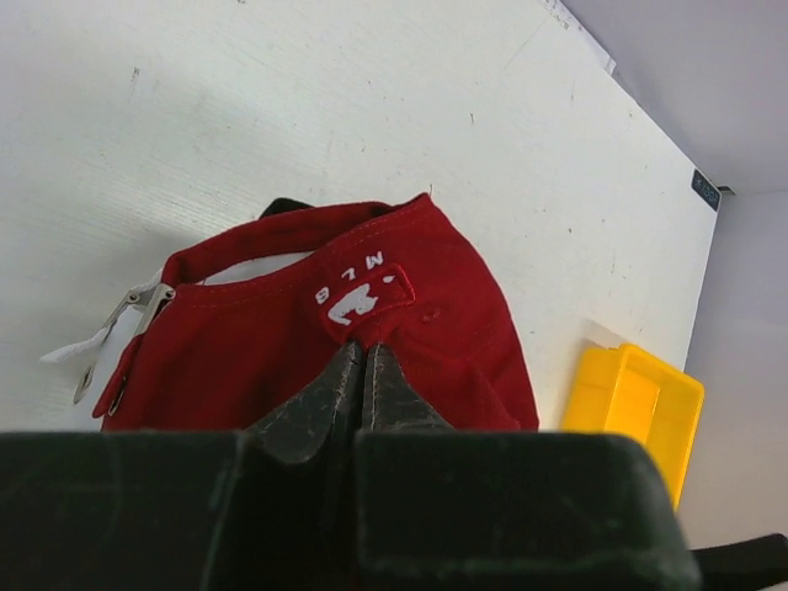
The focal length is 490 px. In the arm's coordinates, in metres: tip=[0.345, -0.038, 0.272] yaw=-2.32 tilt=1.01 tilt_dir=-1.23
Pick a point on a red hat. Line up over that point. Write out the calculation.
Red hat: at (389, 276)
Spot straight below the gripper: (175, 311)
Offset right in the image ~ 0.013 m
Offset up in the image ~ 0.024 m
Image right, in the arm's axes = (cos(yaw), sin(yaw)) = (cos(-2.32), sin(-2.32)) = (-0.681, -0.732)
Image up, in the arm's axes = (-sin(yaw), cos(yaw)) = (0.732, -0.681)
Move = offset right * image right + offset up * image up = 0.013 * (-0.681, -0.732) + 0.024 * (0.732, -0.681) = (0.009, -0.026) m
Goal = tip + move = (0.345, -0.038) + (0.009, -0.026) = (0.354, -0.064) m
Distance to move = sqrt(0.009**2 + (-0.026)**2) = 0.028 m
Lined up already (within 0.02 m)? 0.028 >= 0.02, so no
